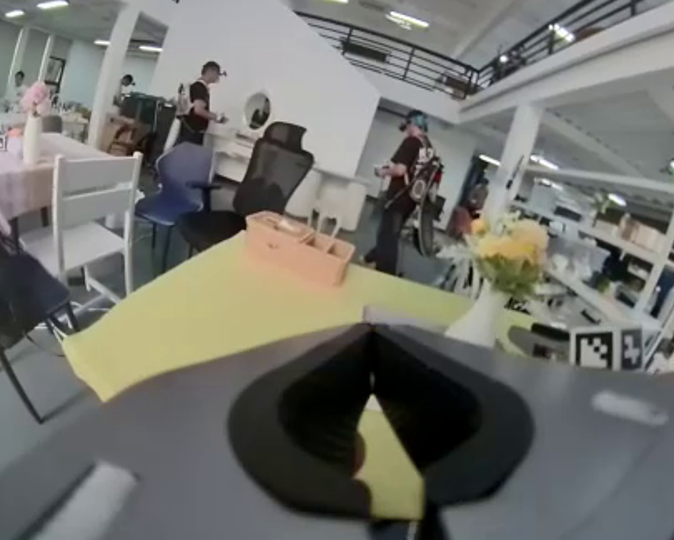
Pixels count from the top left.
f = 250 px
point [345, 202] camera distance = 335 centimetres
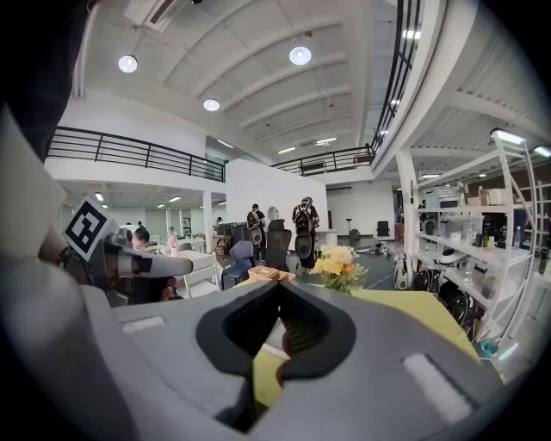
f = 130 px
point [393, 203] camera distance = 436 centimetres
